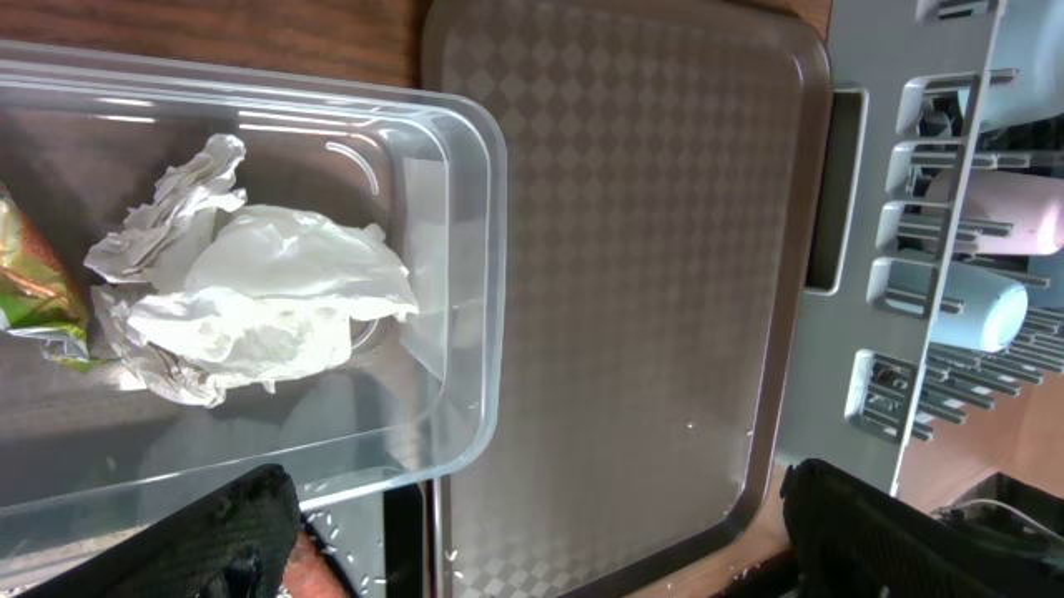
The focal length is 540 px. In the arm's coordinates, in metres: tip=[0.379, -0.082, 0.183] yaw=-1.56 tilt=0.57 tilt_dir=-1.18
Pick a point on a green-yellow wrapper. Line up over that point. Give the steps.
Green-yellow wrapper: at (34, 284)
Where the gripper would land: (356, 311)
Gap right in the image ~ -0.094 m
Gap up in the image ~ 0.017 m
Image right, in the arm's axes = (cos(yaw), sin(yaw)) = (cos(-1.56), sin(-1.56)) = (0.011, -1.000)
Image up, in the arm's axes = (-sin(yaw), cos(yaw)) = (1.000, 0.011)
Move = gap right * image right + gap up * image up = -0.094 * (0.011, -1.000) + 0.017 * (1.000, 0.011) = (0.016, 0.094) m
Target = tip + move = (0.379, -0.082) + (0.016, 0.094) = (0.395, 0.012) m
Length of the move = sqrt(0.016**2 + 0.094**2) = 0.095 m
Lined up already (within 0.02 m)? 0.095 >= 0.02, so no
